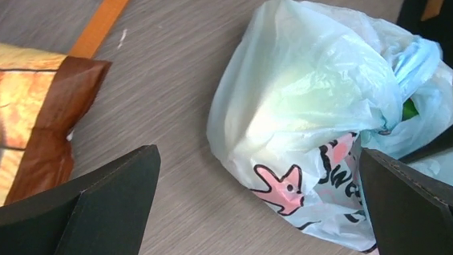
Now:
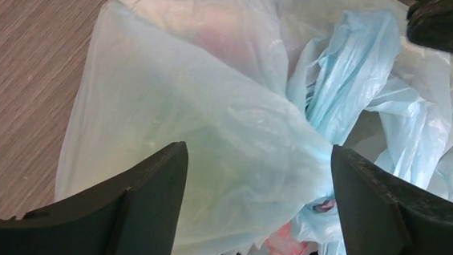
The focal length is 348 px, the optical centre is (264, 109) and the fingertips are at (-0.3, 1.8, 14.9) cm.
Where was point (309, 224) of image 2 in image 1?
[375, 139]
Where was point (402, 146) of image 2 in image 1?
[428, 112]
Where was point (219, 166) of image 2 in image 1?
[352, 87]
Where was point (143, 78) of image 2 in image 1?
[312, 37]
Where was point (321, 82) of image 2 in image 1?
[400, 66]
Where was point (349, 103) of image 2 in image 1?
[414, 80]
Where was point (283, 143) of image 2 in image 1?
[385, 85]
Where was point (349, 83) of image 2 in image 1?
[415, 71]
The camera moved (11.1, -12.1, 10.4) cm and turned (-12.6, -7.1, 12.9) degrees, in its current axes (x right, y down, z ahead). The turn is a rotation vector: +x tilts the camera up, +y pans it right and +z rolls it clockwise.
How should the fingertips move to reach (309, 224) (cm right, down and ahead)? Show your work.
Same point in image 1: (375, 139)
Lens distortion: small
Without the rotation = (375, 139) rotated by (12.6, 7.1, -12.9) degrees = (422, 30)
Shift in y = 30 - 224 = -194 px
Pixels from centre = 30 - 109 = -79 px
Depth = (focal length * move down - pixels from centre * move ahead) / shift = (348 * (-12.1) - (-79) * 10.4) / (-194) = (-4210.8 - (-821.6)) / (-194) = -3389.2 / (-194) = 17.5 cm
Right of the camera = (x - centre x) * depth / focal length = (309 - 264) * 17.5 / 348 = 2.3 cm
Down from the camera = (y - centre y) * depth / focal length = (224 - 109) * 17.5 / 348 = 5.8 cm
From the fingertips = (right, down, depth) - fingertips = (2.3, 5.8, 17.5) - (-0.3, 1.8, 14.9) = (2.6, 4.0, 2.6) cm
Between the fingers? no
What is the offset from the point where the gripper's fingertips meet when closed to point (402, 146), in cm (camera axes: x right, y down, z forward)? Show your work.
Same point in image 1: (428, 112)
Lens distortion: small
Without the rotation = (428, 112) rotated by (12.6, 7.1, -12.9) degrees = (478, -14)
Shift in y = -14 - 146 = -160 px
Pixels from centre = -14 - 109 = -123 px
Depth = (focal length * move down - pixels from centre * move ahead) / shift = (348 * (-12.1) - (-123) * 10.4) / (-160) = (-4210.8 - (-1279.2)) / (-160) = -2931.6 / (-160) = 18.3 cm
Right of the camera = (x - centre x) * depth / focal length = (402 - 264) * 18.3 / 348 = 7.3 cm
Down from the camera = (y - centre y) * depth / focal length = (146 - 109) * 18.3 / 348 = 1.9 cm
From the fingertips = (right, down, depth) - fingertips = (7.3, 1.9, 18.3) - (-0.3, 1.8, 14.9) = (7.6, 0.1, 3.4) cm
Between the fingers? no
